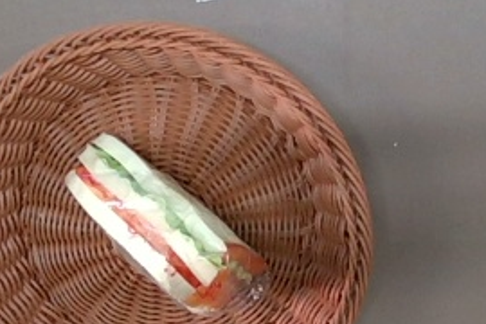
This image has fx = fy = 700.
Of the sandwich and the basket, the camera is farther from the basket.
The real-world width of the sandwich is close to 55 millimeters.
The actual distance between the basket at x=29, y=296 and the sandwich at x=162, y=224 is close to 165 millimeters.
